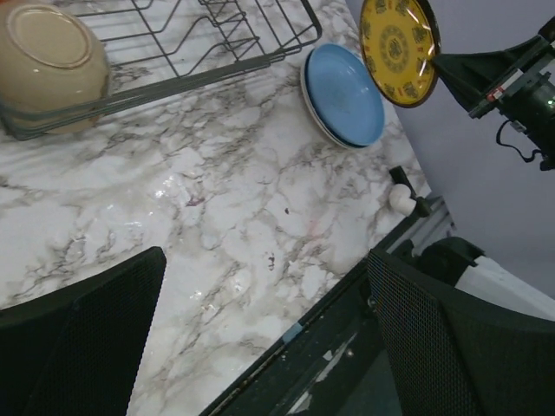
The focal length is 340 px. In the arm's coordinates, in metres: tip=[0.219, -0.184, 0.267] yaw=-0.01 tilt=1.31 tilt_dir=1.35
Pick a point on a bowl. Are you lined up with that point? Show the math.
Bowl: at (55, 68)
Where the gripper would land if lowered vertically: (120, 302)
Error right in the image ≈ -0.099 m
Error up in the image ≈ 0.167 m
Image right, in the arm's axes = (cos(yaw), sin(yaw)) = (cos(-0.01), sin(-0.01)) = (1.000, -0.010)
Image up, in the arm's axes = (-sin(yaw), cos(yaw)) = (0.010, 1.000)
Move = error right · image right + error up · image up = -0.099 · (1.000, -0.010) + 0.167 · (0.010, 1.000) = (-0.097, 0.168) m
Target = tip + move = (0.219, -0.184) + (-0.097, 0.168) = (0.122, -0.016) m
Length of the move = √((-0.097)² + 0.168²) = 0.194 m
Lined up (within 0.02 m)? 0.194 ≥ 0.02, so no
